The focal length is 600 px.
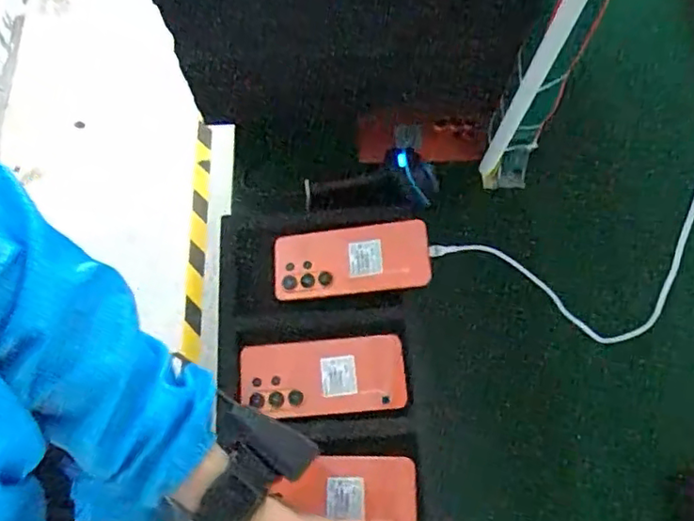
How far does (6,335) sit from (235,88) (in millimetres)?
427

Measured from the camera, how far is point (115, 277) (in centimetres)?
42.3

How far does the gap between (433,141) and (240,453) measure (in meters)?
0.601

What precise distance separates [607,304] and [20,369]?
754 millimetres

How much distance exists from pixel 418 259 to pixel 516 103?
238mm

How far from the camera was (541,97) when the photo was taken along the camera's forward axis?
28.76 inches

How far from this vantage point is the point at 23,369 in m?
0.361

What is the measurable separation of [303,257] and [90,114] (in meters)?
1.759

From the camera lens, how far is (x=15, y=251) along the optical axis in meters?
0.370

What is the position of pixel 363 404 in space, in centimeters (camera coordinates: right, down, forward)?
(1.7, 15.1, 62.9)

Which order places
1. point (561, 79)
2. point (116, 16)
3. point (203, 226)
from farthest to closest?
point (116, 16), point (203, 226), point (561, 79)

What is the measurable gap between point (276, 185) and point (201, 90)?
148mm

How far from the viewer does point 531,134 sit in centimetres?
78.5

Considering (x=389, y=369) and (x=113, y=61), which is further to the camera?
(x=113, y=61)

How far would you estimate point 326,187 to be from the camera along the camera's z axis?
0.764 m

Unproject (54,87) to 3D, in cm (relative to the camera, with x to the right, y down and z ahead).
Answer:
(-101.5, -59.8, 208.1)

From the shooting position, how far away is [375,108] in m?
0.911

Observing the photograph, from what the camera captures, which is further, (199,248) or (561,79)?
(199,248)

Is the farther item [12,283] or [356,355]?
[356,355]

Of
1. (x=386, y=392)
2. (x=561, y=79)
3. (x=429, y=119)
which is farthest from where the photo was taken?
(x=429, y=119)

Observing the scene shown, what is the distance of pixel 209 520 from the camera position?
41.6 centimetres

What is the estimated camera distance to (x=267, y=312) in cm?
67.2

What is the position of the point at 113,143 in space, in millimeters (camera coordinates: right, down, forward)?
(-847, -424, 2174)
